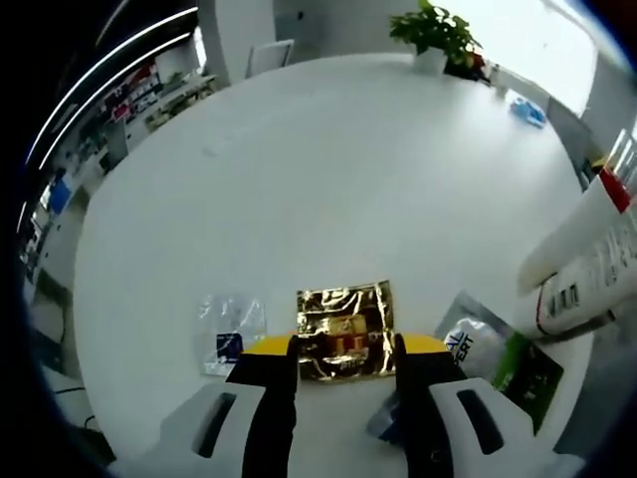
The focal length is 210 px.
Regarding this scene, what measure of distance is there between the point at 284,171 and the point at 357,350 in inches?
7.41

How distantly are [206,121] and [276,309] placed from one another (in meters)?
0.473

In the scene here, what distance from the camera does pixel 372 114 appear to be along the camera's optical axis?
291 millimetres

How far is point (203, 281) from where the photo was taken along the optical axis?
15.1 cm

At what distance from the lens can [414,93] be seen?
37.4 cm

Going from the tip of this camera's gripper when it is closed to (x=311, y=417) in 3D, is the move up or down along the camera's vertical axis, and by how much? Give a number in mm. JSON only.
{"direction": "down", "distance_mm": 57}

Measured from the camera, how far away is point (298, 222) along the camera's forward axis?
17.6cm

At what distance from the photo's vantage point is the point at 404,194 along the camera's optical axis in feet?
0.619

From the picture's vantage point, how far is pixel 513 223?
0.547ft

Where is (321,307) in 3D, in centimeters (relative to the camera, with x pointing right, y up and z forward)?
(-1.1, -4.0, 13.4)

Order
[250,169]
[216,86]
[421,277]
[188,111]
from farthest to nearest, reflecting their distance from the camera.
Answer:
[216,86], [188,111], [250,169], [421,277]

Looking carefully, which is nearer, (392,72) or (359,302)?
(359,302)

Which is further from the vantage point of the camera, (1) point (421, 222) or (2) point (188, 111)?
(2) point (188, 111)

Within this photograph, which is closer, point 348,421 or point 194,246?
point 348,421

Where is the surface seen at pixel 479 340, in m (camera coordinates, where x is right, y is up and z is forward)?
(0.100, -0.067, 0.114)

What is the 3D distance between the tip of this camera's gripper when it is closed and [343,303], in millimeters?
17

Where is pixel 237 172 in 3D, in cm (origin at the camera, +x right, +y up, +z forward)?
(-12.3, 8.8, 22.3)

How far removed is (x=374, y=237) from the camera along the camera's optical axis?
6.49 inches

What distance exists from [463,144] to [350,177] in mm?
192

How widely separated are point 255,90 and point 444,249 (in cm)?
63.0

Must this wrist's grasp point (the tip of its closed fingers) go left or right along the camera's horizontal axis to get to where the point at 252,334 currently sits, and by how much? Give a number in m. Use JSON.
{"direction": "left", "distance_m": 0.057}

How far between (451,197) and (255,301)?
0.199 meters

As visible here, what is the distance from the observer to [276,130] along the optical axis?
27.3 centimetres

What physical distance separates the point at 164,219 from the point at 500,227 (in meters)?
0.378

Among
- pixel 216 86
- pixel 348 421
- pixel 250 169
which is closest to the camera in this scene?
pixel 348 421

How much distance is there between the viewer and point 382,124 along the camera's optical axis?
268 millimetres

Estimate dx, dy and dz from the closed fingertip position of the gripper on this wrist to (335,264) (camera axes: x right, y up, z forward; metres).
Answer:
(0.000, 0.037, 0.030)
